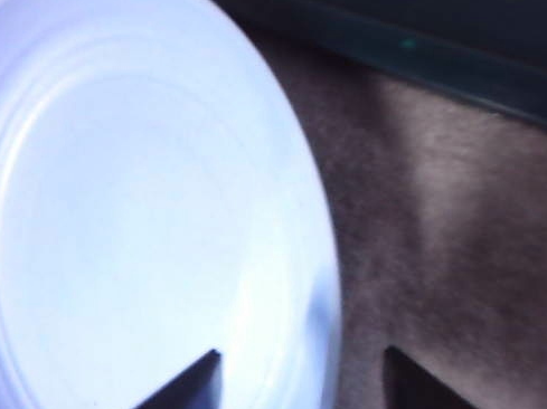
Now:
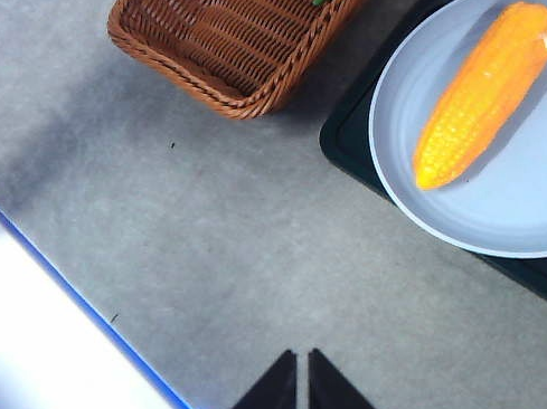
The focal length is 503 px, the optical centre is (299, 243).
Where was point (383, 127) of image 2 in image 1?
out of view
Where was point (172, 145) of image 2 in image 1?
out of view
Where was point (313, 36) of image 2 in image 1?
out of view
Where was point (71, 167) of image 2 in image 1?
out of view
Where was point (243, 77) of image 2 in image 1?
out of view
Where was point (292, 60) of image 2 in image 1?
out of view
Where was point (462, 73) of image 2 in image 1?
out of view
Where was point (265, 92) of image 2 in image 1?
out of view
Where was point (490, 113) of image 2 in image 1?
out of view
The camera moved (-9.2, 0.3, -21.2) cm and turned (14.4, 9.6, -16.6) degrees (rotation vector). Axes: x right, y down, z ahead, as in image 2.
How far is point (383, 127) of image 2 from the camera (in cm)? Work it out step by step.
In image 1: out of view, so can't triangulate
Depth: about 36.5 cm
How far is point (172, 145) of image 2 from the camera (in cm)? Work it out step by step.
In image 1: out of view, so can't triangulate
Depth: about 45.2 cm
